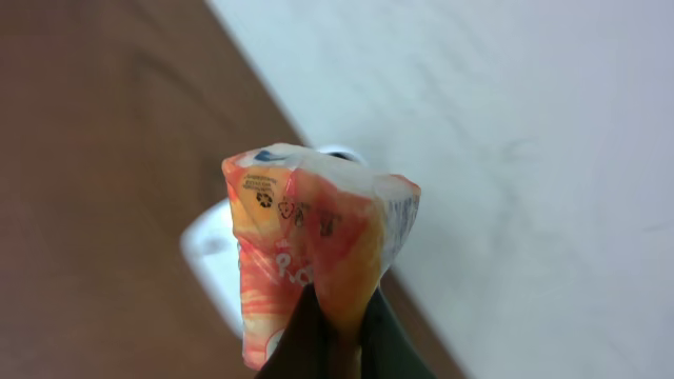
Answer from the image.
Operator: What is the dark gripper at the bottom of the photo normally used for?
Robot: It is used for grasping and holding objects.
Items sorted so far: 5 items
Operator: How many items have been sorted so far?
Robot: So far, 5 items have been sorted.
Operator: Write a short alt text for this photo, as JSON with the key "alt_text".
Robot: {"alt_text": "A crinkled wrapper held up by a dark gripper, with a blurry brown and pale background"}
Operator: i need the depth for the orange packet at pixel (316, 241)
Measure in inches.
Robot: 3.3 in
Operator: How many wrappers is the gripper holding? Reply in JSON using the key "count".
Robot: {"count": 1}
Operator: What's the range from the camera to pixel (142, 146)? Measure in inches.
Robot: 9.8 in
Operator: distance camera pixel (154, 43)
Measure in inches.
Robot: 11.4 in
